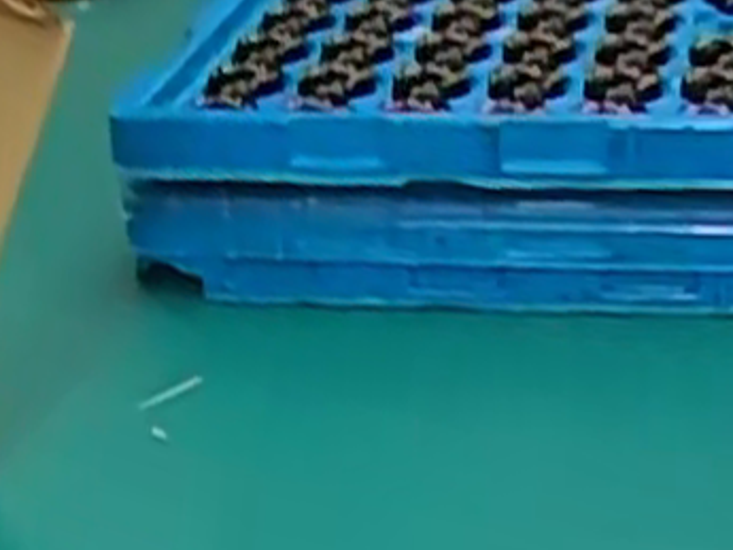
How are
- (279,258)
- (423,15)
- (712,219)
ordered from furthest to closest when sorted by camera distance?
(423,15), (279,258), (712,219)

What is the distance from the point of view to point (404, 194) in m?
0.641

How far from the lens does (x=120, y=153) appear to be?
674 millimetres

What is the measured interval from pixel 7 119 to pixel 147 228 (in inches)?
5.05

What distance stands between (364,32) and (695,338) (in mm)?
231

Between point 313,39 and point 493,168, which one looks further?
point 313,39

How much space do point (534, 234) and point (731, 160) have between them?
8.1cm

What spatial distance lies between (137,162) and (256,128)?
0.051m

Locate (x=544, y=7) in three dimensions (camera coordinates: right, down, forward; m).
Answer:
(0.082, -0.123, 0.763)

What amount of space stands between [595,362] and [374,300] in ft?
0.297

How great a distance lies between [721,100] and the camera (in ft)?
2.089

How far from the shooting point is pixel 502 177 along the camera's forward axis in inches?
24.52

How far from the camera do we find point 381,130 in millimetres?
637

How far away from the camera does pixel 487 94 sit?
2.202 ft

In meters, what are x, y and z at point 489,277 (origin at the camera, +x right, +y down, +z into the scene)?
(0.047, 0.001, 0.635)

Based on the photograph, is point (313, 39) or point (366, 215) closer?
point (366, 215)

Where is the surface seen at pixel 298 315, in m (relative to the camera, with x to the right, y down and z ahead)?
(-0.026, 0.016, 0.658)

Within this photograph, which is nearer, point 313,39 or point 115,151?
point 115,151

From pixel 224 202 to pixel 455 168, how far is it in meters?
0.099

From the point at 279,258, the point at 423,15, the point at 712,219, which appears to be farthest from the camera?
the point at 423,15

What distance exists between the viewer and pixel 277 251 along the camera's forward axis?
0.662 meters

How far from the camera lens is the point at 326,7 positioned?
0.806 meters

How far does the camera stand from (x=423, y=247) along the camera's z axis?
64.3 cm
